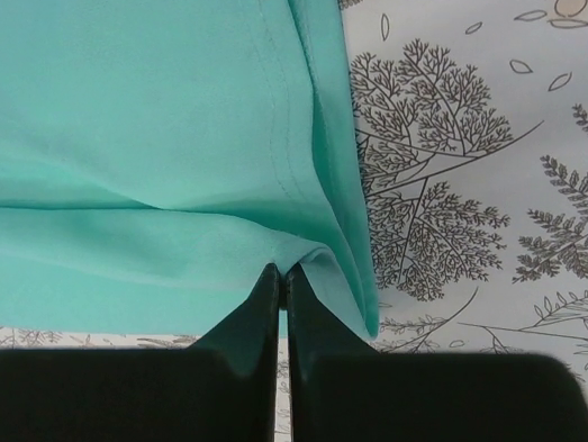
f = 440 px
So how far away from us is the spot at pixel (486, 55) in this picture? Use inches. 5.2 inches
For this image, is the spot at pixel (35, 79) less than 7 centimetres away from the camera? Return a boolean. False
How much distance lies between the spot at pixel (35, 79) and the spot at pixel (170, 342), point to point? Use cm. 15.4 centimetres
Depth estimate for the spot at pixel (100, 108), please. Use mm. 172 millimetres
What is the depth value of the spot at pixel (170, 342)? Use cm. 25.5 centimetres
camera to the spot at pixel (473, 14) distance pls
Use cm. 12.5 centimetres
